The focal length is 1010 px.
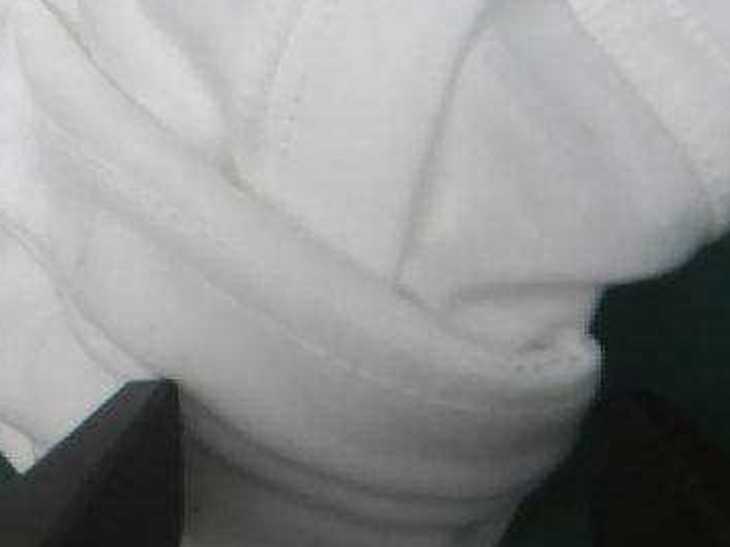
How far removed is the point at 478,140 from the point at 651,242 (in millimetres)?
21

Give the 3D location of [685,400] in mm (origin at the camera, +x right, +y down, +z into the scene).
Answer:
(37, 15, 120)

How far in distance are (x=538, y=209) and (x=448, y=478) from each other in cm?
3.4

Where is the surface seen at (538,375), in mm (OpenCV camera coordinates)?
(19, 11, 111)

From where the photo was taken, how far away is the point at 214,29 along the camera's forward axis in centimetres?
10.7

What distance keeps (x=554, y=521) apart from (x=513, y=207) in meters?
0.047

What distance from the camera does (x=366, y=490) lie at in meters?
0.119

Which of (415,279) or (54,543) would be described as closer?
(54,543)

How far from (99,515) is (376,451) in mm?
33

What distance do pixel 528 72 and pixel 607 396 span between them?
0.133 ft

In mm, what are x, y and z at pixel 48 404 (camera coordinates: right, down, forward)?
(-41, 17, 135)

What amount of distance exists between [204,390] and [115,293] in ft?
0.049

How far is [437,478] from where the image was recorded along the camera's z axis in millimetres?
118

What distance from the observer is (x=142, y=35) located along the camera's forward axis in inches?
4.45

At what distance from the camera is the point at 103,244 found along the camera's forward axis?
0.389 feet

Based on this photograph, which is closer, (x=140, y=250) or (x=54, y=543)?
(x=54, y=543)

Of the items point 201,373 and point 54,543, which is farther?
point 201,373

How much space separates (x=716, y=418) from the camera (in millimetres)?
118

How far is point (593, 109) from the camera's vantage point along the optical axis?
0.102 meters

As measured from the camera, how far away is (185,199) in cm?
11.2

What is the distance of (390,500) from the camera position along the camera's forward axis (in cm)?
12.1
